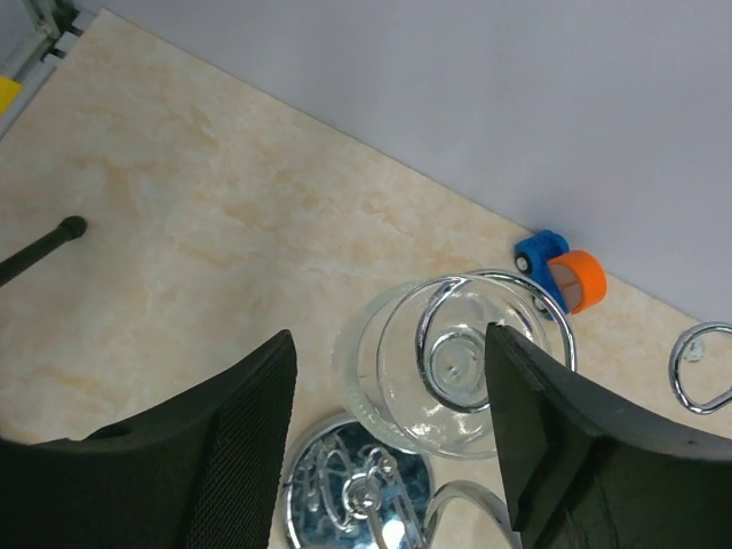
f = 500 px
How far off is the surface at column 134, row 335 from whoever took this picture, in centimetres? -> roughly 43.7 centimetres
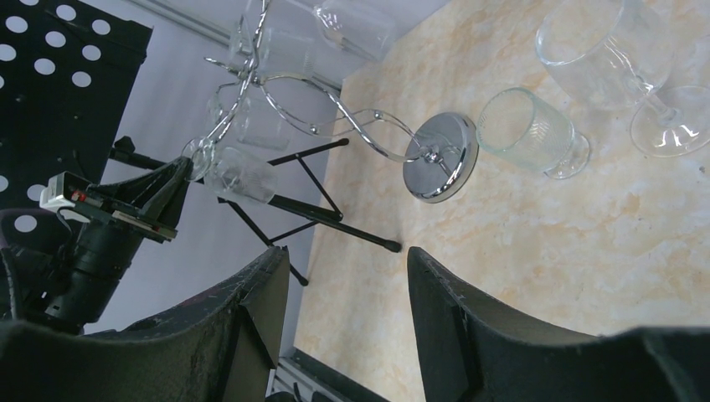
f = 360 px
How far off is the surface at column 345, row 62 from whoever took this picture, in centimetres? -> roughly 92.0 centimetres
